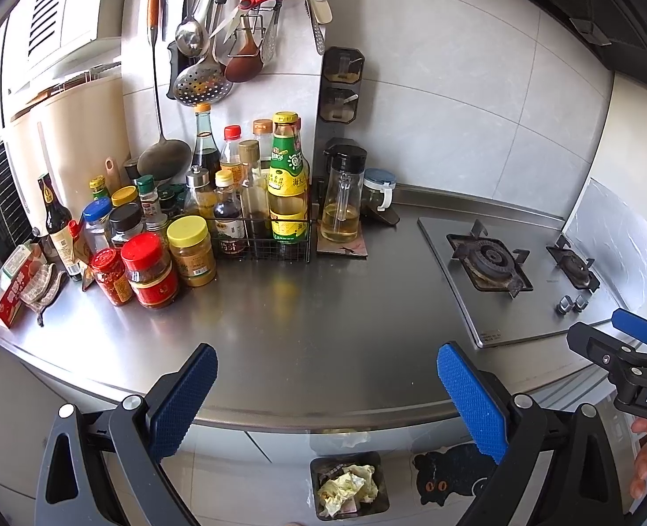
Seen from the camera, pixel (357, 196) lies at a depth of 50.7 centimeters.
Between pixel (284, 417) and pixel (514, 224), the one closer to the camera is pixel (284, 417).
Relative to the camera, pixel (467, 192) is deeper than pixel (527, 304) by 27.8 centimeters.
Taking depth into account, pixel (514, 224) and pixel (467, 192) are 21.6 centimeters apart.
